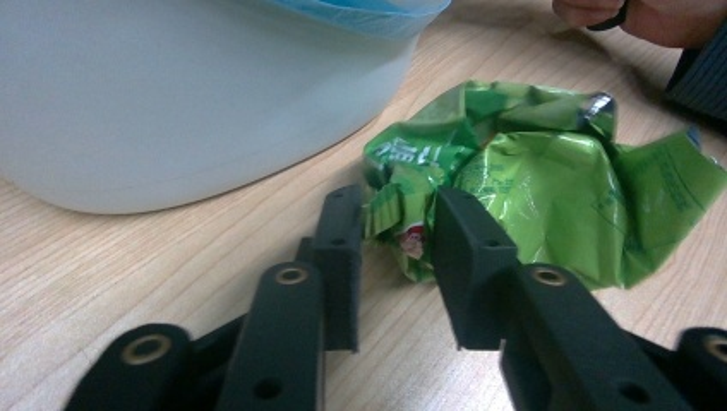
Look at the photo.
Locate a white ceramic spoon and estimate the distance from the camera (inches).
I can't find the white ceramic spoon in this picture.
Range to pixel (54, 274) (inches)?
Approx. 4.9 inches
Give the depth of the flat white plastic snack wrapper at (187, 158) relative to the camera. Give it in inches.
There isn't a flat white plastic snack wrapper in this view.
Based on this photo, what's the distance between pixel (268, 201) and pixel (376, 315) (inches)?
Approx. 2.4 inches
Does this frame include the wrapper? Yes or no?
Yes
